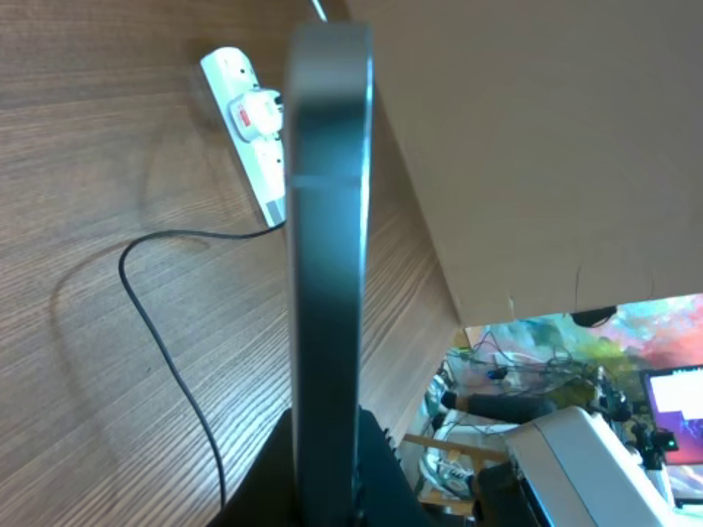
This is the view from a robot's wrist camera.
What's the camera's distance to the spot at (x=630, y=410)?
218.7 centimetres
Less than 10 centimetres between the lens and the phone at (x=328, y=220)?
yep
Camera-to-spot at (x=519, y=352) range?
250.6 centimetres
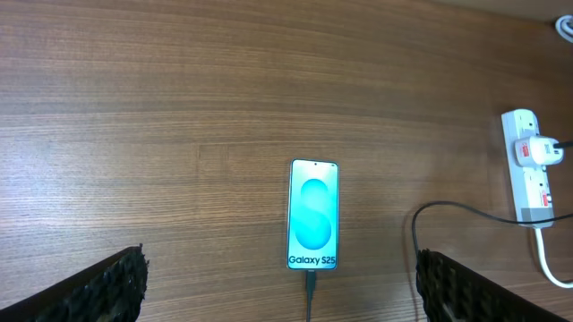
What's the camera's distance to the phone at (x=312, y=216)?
39.2 centimetres
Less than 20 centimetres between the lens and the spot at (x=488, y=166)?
nope
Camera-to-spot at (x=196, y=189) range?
36.7 centimetres
